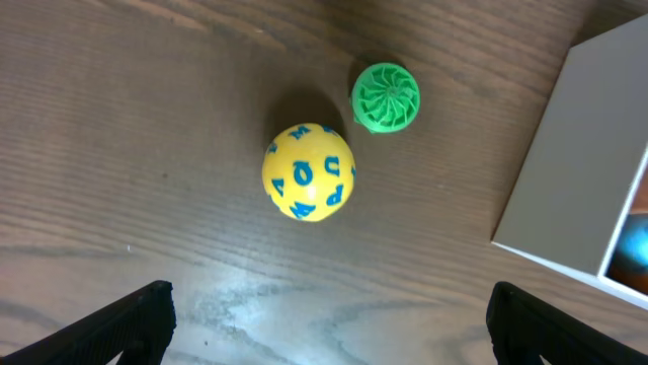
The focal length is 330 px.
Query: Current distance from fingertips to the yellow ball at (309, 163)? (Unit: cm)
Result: 11.5 centimetres
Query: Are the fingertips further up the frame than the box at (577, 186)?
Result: no
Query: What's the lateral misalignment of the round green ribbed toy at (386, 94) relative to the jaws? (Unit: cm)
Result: 4.4 centimetres to the right
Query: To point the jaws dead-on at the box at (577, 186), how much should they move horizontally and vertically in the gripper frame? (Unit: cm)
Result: 16.9 centimetres to the right / 2.5 centimetres down
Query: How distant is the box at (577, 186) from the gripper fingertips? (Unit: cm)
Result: 21.1 centimetres
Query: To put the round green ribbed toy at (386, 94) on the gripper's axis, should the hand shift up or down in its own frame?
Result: up
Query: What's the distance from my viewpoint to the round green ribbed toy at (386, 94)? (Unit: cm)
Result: 23.9 centimetres
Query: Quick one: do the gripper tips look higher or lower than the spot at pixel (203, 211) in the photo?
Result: lower
